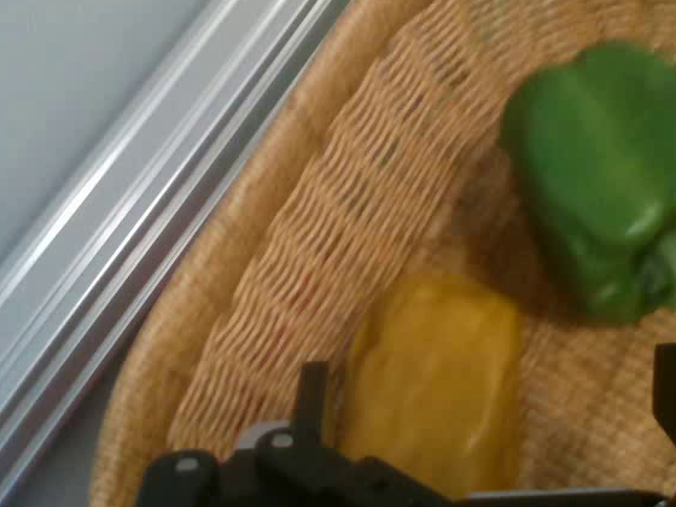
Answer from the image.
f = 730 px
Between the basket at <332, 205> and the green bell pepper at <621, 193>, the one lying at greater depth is the basket.
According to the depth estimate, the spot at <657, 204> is 8.5 inches from the camera.
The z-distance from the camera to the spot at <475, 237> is 11.2 inches.
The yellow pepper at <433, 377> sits 8.9 inches from the camera.
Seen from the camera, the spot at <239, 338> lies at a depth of 9.9 inches.
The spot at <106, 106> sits 12.8 inches from the camera.
